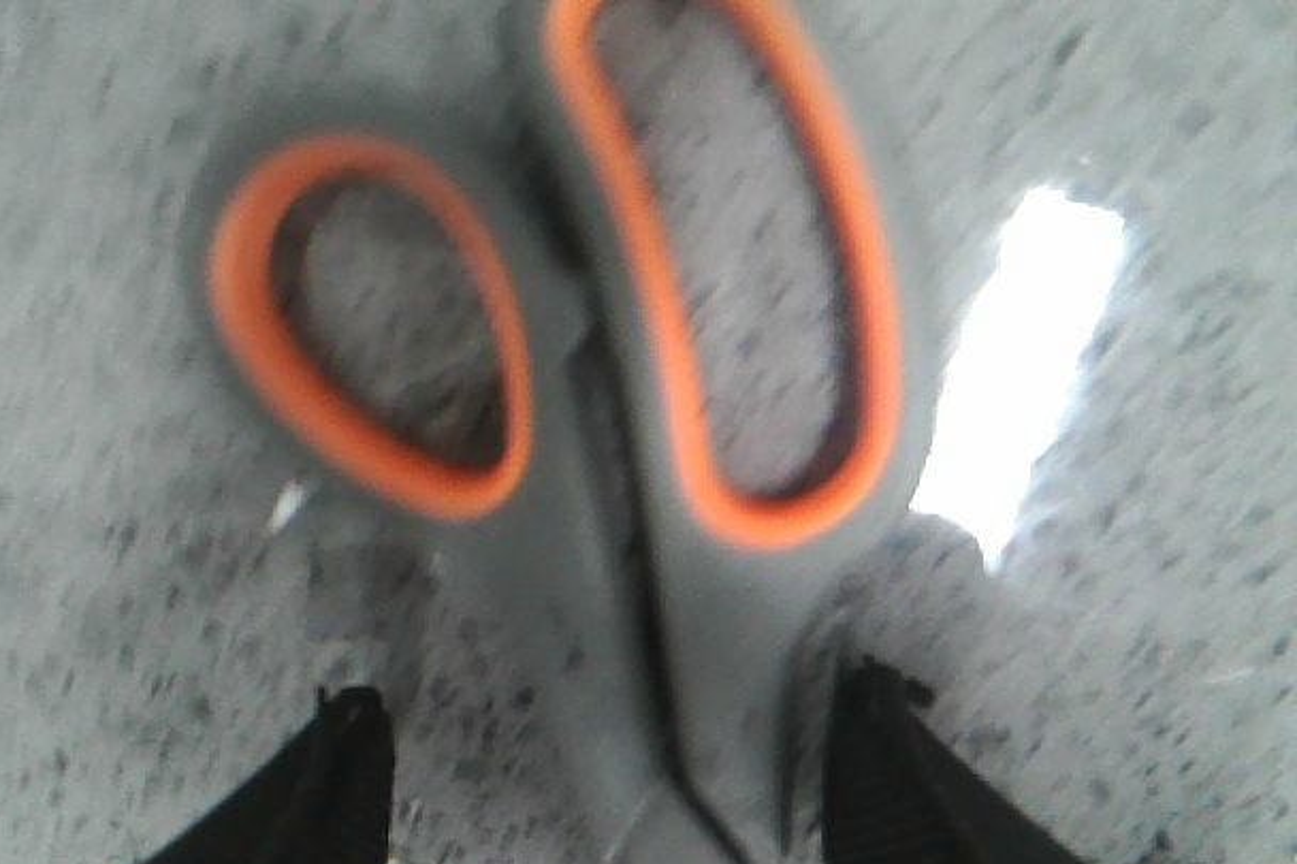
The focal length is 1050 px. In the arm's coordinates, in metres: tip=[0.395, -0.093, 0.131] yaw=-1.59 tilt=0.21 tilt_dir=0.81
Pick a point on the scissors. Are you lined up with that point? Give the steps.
Scissors: at (660, 662)
Spot straight below the gripper: (618, 748)
Offset right in the picture ~ 0.004 m
Offset up in the picture ~ 0.010 m
Picture right, in the arm's axes = (cos(yaw), sin(yaw)) = (cos(-1.59), sin(-1.59)) = (-0.019, -1.000)
Picture up, in the arm's axes = (-sin(yaw), cos(yaw)) = (1.000, -0.019)
Move = offset right * picture right + offset up * picture up = 0.004 * (-0.019, -1.000) + 0.010 * (1.000, -0.019) = (0.010, -0.004) m
New position = tip + move = (0.395, -0.093) + (0.010, -0.004) = (0.405, -0.097) m
Distance to move = sqrt(0.010**2 + (-0.004)**2) = 0.011 m
Lined up (within 0.02 m)? 0.011 < 0.02, so yes
